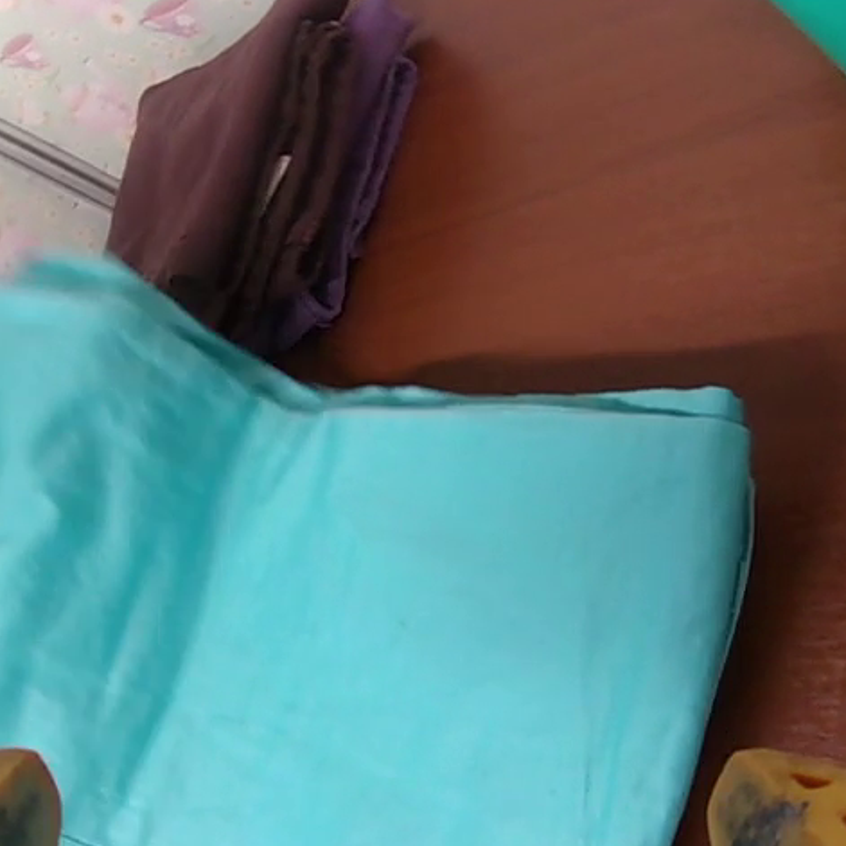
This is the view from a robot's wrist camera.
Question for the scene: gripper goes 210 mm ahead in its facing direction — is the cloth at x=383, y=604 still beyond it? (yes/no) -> no
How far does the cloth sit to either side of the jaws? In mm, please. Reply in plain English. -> It comes to 8 mm left.
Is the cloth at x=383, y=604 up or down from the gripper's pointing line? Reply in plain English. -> Move the gripper down.
